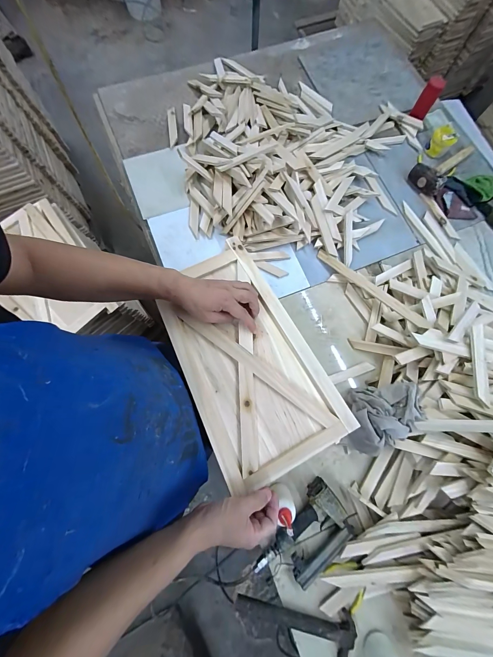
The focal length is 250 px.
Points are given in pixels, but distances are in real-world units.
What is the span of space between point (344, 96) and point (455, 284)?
794mm

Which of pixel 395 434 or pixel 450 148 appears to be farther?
pixel 450 148

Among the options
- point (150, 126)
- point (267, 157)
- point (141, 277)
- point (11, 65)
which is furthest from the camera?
point (11, 65)

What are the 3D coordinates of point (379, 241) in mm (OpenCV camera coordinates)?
(431, -283, 800)

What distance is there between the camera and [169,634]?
962 mm

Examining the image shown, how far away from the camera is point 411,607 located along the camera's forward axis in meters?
0.557

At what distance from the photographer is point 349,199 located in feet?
2.646

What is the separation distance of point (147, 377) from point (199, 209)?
638mm

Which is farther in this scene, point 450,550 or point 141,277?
point 450,550

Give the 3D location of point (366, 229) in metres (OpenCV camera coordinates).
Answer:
(0.387, -0.317, 0.790)

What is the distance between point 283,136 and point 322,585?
1.254m

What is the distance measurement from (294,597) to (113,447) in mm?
623

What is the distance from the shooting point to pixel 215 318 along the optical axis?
0.476 m

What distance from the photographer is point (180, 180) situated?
83.7 centimetres

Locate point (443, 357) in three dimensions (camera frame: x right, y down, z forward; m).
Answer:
(0.474, 0.068, 0.589)

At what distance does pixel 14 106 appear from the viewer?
1.110 metres

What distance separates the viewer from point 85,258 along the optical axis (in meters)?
0.408

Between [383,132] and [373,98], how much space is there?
0.542ft

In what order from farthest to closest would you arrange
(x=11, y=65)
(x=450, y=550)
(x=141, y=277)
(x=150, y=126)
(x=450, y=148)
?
(x=11, y=65)
(x=150, y=126)
(x=450, y=148)
(x=450, y=550)
(x=141, y=277)

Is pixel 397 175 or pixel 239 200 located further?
pixel 397 175

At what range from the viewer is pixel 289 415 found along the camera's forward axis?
47.5 cm

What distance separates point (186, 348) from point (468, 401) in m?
0.638

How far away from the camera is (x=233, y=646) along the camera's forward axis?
1.087 m
